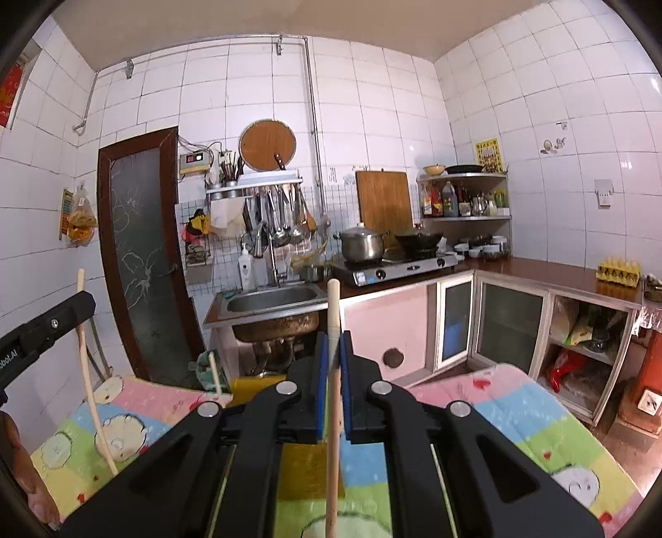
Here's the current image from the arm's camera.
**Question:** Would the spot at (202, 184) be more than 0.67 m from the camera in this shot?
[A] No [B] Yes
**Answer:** B

